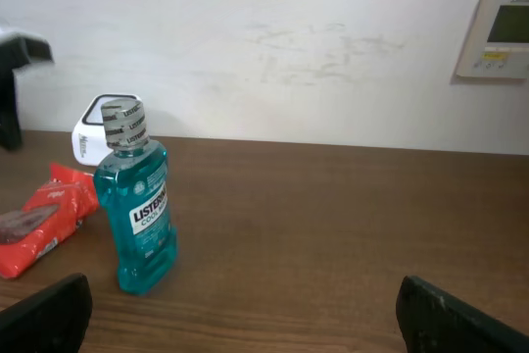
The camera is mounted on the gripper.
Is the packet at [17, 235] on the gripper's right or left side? Left
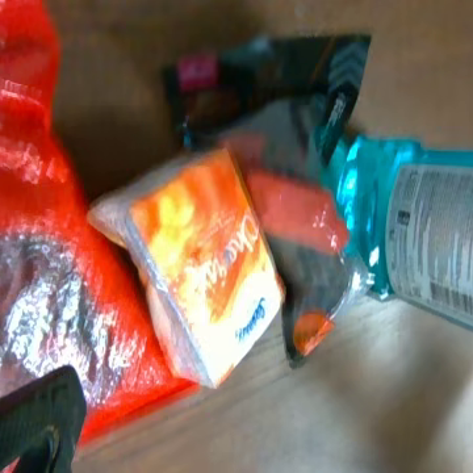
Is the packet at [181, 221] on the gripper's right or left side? Left
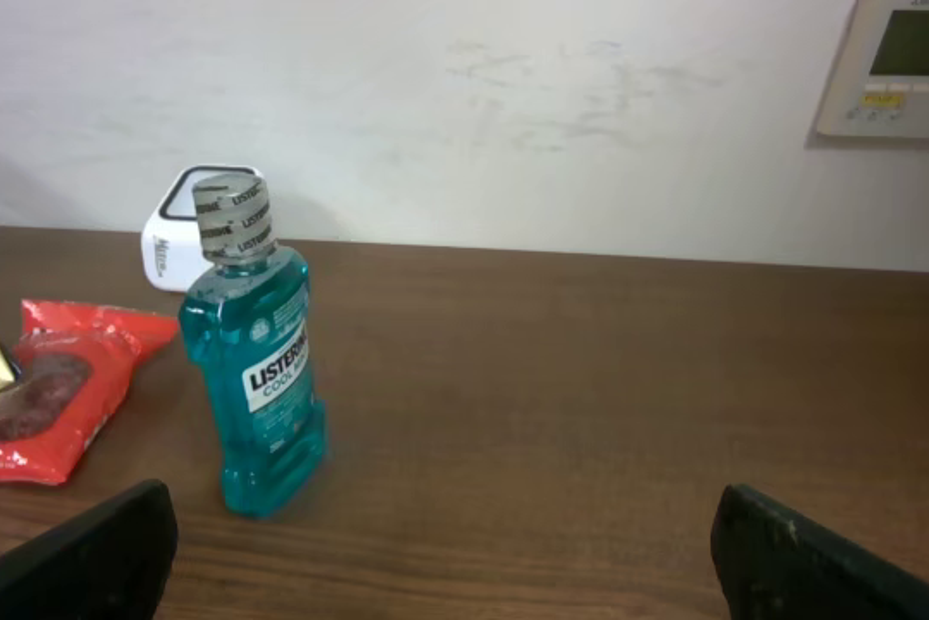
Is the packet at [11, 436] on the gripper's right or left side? Left
